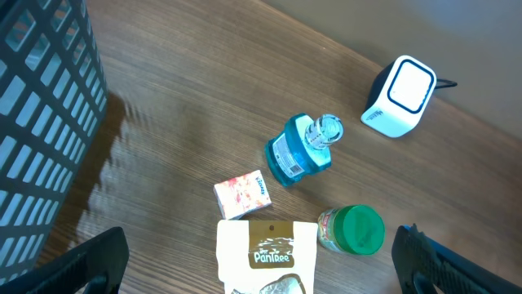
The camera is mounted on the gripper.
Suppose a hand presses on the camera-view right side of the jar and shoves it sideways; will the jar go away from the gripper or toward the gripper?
toward the gripper
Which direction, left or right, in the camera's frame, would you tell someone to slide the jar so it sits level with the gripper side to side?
left
